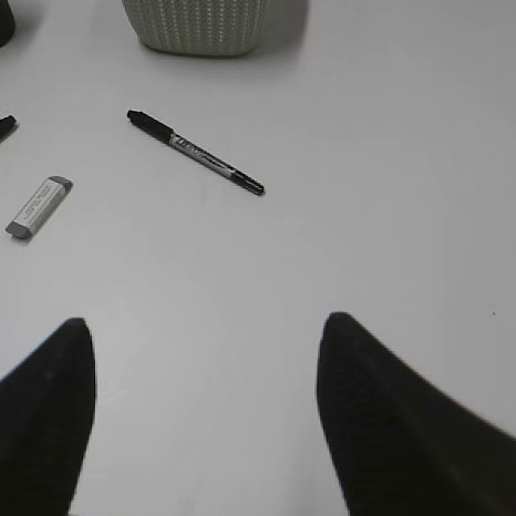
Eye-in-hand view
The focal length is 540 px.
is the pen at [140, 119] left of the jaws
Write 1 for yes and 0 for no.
1
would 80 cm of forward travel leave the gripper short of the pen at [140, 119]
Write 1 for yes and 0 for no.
0
